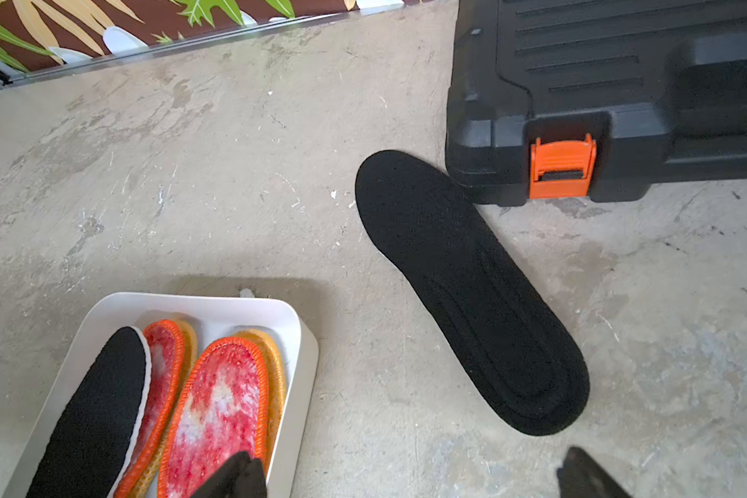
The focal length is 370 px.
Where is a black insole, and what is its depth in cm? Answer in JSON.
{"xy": [515, 348], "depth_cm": 23.4}
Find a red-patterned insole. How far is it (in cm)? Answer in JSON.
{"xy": [214, 433], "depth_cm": 24.3}
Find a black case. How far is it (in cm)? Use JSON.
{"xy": [746, 59], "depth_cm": 20.2}
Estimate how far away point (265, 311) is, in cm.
26.5
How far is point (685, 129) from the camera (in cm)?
22.6
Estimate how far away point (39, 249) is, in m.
0.390
